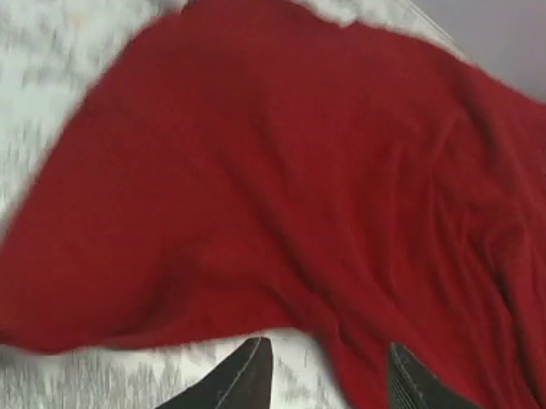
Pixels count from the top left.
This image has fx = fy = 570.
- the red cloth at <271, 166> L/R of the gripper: left
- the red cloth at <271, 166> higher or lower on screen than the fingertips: higher
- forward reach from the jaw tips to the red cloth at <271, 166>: 0.251 meters
